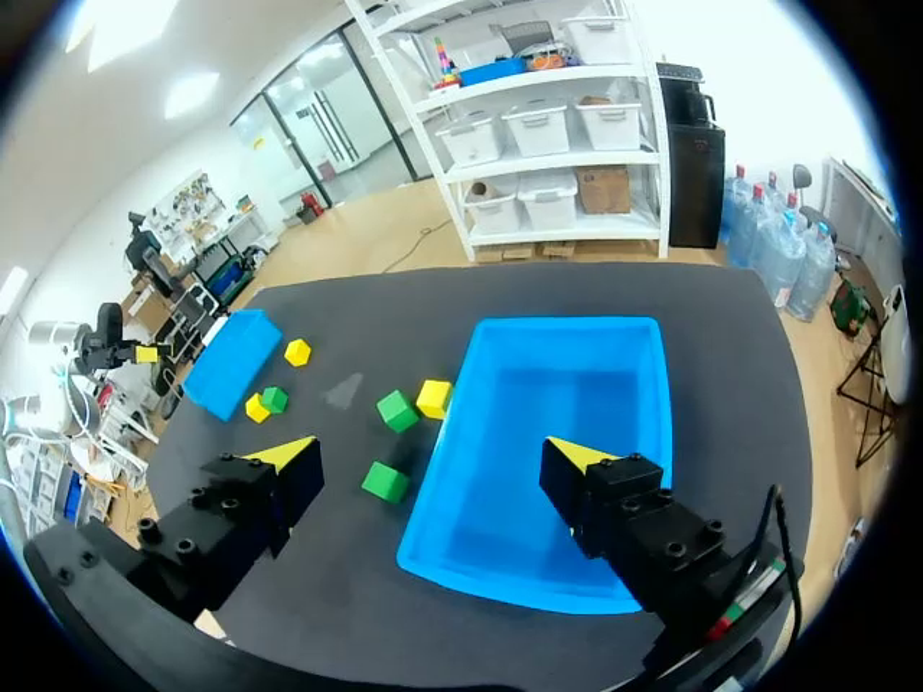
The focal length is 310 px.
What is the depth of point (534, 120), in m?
1.02
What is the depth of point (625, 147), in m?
0.96
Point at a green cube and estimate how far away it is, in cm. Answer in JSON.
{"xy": [398, 414], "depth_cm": 31.1}
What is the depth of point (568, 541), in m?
0.19
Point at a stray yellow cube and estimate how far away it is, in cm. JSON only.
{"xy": [296, 352], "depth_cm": 46.3}
